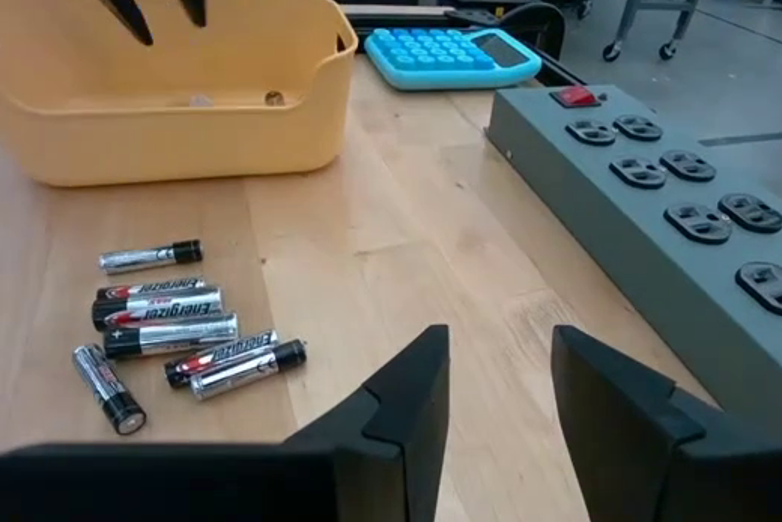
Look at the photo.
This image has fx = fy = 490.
Would pushing the battery at (125,412) to the right, as seen from the camera, move it toward the grey power strip?
Answer:
Yes.
To stop the battery at (125,412) from being pushed sideways into the blue calculator, which side of the battery at (125,412) should a stopper go on, right or left, as the camera sees it?
Answer:
Right.
Suppose the blue calculator stays put and the grey power strip is blown away from it. Would the grey power strip drift to the right in the photo?
Answer:
Yes.
Which way must the camera pan, right or left, for the yellow tray at (112,112) to leave the frame without ever passing the middle?
Answer:
Right.
